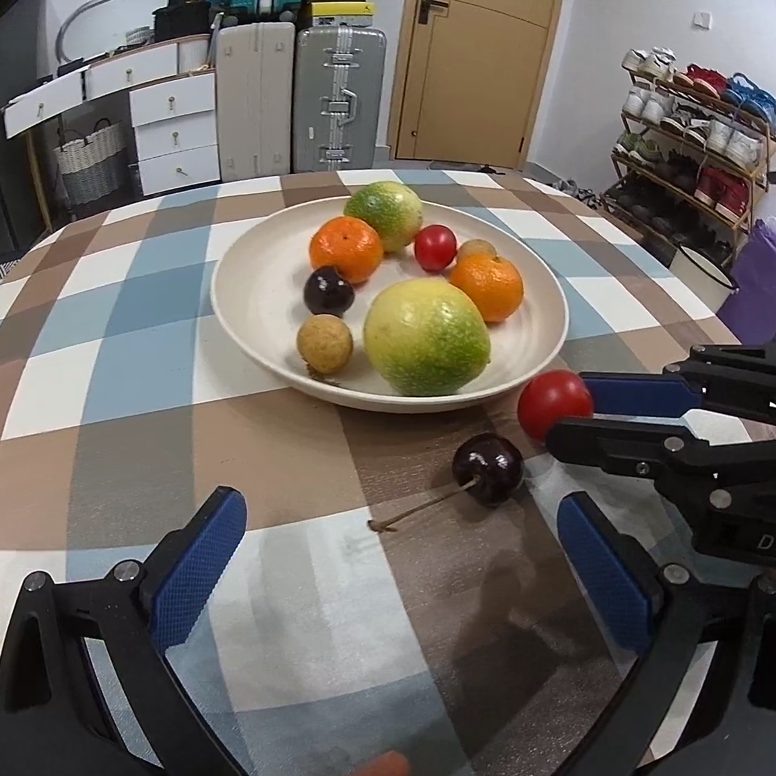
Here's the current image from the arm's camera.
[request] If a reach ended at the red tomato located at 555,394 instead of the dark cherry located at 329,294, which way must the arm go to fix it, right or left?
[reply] left
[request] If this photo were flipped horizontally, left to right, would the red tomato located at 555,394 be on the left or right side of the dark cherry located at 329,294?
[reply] left
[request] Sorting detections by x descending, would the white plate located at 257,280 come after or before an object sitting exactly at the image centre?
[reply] after
